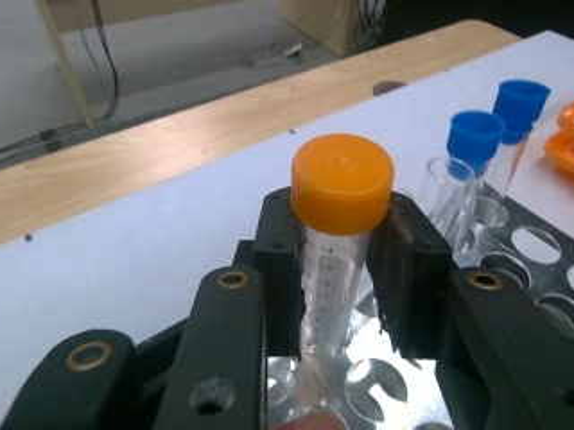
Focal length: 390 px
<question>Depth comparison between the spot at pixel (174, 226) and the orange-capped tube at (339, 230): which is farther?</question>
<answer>The spot at pixel (174, 226)</answer>
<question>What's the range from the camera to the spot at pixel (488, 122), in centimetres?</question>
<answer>12.4 centimetres</answer>
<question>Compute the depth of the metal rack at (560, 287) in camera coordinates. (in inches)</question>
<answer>5.6 inches</answer>
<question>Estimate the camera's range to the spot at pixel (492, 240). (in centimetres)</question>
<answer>15.5 centimetres</answer>
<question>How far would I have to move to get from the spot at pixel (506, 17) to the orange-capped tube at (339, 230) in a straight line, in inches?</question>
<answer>52.2 inches</answer>
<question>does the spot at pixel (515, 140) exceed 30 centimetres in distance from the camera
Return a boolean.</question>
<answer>False</answer>
